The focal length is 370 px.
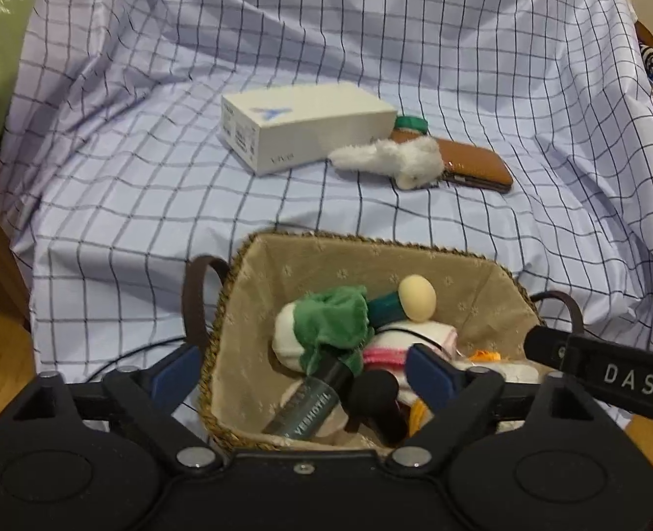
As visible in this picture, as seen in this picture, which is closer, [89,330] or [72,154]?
[89,330]

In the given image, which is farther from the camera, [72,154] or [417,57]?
[417,57]

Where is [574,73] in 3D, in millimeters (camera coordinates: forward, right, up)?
(451, 428, 322)

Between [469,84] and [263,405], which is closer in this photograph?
[263,405]

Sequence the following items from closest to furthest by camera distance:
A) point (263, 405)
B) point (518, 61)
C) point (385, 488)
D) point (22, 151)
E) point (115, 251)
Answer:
point (385, 488), point (263, 405), point (115, 251), point (22, 151), point (518, 61)

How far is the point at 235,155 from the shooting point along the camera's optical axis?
1.245 feet

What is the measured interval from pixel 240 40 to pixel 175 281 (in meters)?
0.44

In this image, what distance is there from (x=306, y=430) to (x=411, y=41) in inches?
23.35

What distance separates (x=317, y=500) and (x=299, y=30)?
0.61m

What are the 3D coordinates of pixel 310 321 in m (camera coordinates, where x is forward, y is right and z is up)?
(0.268, -0.012, -0.041)

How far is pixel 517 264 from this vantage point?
33.1 centimetres

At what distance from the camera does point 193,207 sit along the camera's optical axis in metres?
0.31

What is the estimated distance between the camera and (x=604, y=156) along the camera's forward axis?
15.44 inches

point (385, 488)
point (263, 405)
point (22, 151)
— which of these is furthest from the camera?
point (22, 151)

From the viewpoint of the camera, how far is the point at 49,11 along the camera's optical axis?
0.894 feet

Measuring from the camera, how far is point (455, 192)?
0.37m

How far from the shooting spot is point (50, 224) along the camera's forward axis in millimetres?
285

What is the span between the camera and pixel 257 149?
331mm

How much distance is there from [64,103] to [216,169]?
0.22 m

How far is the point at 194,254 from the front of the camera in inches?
11.32

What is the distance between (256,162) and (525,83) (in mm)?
520

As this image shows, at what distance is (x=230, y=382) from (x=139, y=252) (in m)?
0.16

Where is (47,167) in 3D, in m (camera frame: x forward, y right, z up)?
(0.318, -0.319, 0.113)
